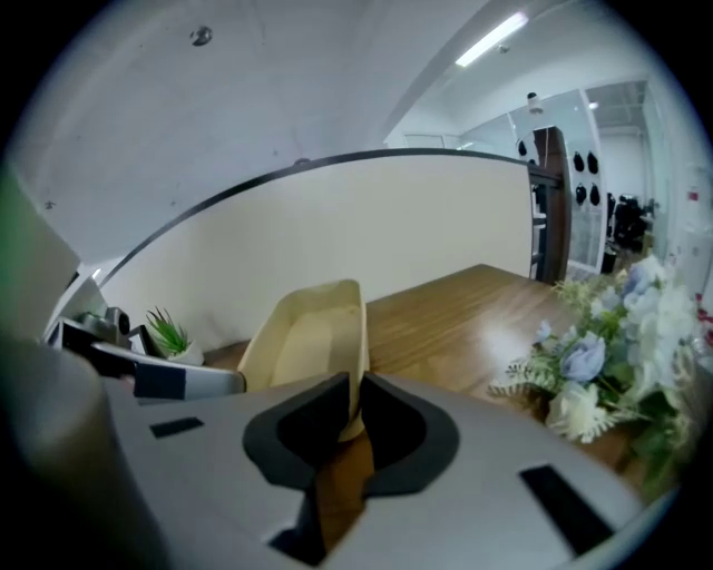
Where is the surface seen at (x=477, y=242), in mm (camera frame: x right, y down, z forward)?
(274, -110, 331)

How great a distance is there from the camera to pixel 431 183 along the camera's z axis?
0.273 m

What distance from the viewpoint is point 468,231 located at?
318mm

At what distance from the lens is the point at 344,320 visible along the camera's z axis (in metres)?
0.178

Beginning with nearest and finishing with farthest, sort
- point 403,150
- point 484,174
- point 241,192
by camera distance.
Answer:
point 241,192
point 403,150
point 484,174

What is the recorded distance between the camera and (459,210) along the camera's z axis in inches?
11.82

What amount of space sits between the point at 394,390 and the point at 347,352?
0.080 meters

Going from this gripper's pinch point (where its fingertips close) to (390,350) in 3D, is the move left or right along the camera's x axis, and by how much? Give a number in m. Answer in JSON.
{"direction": "right", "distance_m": 0.046}

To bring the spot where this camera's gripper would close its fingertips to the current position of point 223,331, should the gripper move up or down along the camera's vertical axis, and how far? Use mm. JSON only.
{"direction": "down", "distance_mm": 28}

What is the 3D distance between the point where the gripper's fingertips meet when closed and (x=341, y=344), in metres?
0.052

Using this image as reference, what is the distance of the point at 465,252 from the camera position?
1.089 ft

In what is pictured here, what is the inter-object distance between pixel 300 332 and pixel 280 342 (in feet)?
0.081

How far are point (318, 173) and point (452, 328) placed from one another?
0.304 meters

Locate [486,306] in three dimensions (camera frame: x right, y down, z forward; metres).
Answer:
(0.188, 0.024, 0.211)

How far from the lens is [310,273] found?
280 millimetres

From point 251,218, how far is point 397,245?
25.5cm

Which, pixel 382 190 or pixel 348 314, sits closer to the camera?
pixel 348 314

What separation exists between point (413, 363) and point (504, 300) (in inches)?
7.14

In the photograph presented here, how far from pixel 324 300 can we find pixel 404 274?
181mm

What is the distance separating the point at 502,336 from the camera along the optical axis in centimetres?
15.4

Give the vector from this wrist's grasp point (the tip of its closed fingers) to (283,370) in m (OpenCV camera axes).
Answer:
(-0.068, 0.028, 0.046)

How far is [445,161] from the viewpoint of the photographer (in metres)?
0.264

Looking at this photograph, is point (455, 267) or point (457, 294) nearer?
point (457, 294)

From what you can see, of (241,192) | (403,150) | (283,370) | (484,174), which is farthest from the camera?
(484,174)

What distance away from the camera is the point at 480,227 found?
32.2 cm

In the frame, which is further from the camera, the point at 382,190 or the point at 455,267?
the point at 455,267

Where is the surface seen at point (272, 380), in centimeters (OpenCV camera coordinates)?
(-8.6, 9.1, 14.7)
